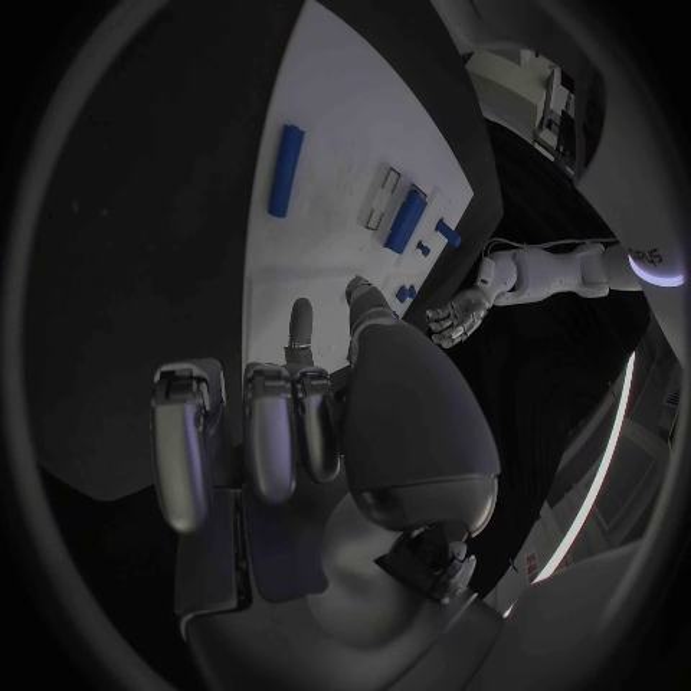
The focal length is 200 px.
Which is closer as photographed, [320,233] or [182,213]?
[182,213]

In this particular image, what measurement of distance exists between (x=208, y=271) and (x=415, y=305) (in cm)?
46.1

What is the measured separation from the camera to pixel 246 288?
0.162 m

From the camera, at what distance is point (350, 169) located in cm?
14.5

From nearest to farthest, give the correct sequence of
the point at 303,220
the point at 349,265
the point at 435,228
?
the point at 303,220 < the point at 349,265 < the point at 435,228

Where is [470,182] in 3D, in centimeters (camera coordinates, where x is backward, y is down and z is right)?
(-26.3, -24.2, 24.0)

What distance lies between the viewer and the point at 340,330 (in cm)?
30.1

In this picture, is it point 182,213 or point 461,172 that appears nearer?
point 182,213

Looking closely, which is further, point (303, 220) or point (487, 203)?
point (487, 203)

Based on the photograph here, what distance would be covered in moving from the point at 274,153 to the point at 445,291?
623 millimetres

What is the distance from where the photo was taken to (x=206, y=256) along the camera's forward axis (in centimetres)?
12.1

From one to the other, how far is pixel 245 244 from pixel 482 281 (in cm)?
54.4

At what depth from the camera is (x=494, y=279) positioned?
0.403 meters

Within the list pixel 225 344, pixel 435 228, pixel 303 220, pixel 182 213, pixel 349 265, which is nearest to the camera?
pixel 182 213

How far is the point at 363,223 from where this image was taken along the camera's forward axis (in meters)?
0.195

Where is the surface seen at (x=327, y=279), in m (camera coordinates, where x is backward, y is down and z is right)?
(-0.203, -0.056, -0.014)

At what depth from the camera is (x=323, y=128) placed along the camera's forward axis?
10.9 cm

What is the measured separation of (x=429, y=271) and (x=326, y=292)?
0.287 meters

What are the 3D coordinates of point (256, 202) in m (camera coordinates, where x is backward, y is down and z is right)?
(-0.119, -0.083, -0.061)

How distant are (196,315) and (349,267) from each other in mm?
173

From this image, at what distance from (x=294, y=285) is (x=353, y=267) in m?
0.088

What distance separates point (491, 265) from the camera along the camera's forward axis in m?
0.400

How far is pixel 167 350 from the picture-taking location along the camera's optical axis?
0.141 m
